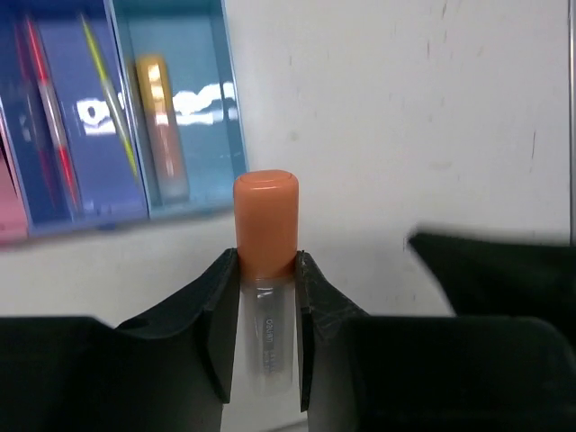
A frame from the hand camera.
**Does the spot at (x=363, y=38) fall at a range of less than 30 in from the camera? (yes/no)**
Yes.

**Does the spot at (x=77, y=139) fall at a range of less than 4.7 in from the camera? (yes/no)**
No.

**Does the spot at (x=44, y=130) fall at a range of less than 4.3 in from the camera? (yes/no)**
No.

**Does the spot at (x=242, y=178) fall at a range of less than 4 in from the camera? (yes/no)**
No.

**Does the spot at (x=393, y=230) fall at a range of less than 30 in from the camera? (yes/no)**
Yes.

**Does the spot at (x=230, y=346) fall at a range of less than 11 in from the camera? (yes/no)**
Yes.

